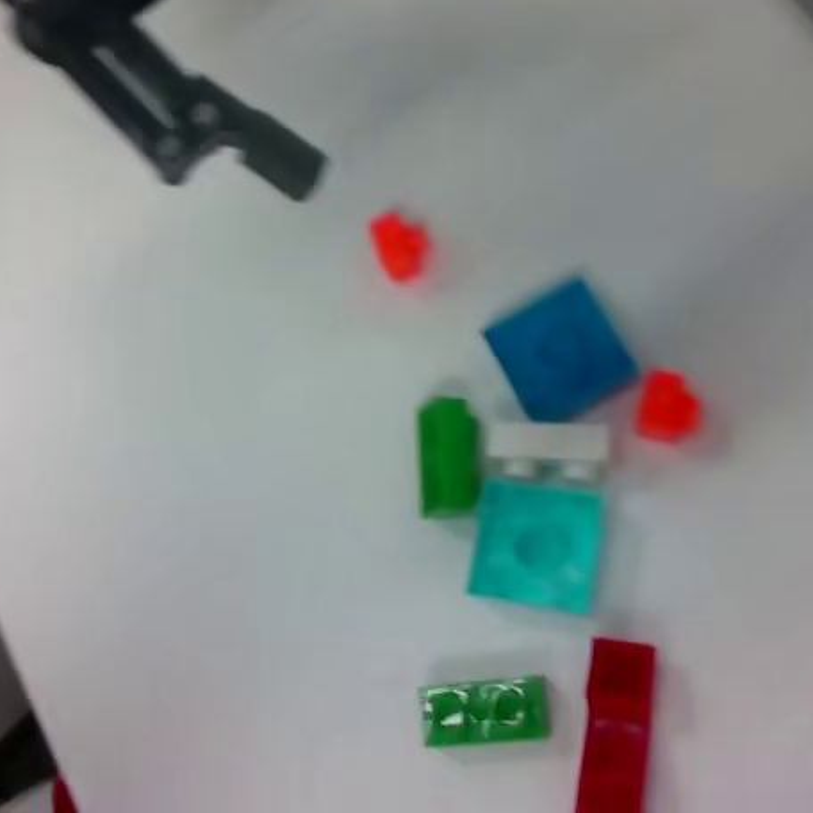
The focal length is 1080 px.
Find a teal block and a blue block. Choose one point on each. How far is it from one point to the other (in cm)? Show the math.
Teal block: at (535, 542), depth ≈ 28.3 cm
Blue block: at (562, 348), depth ≈ 29.6 cm
Difference in the image plane ≈ 5.2 cm
Depth difference = 29.6 - 28.3 = 1.3 cm
Straight-line distance = √(difference in the image plane² + depth difference²) = √(5.2² + 1.3²) = 5.4 cm
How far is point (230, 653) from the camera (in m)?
0.309
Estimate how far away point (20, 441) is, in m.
0.349
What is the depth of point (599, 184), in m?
0.316
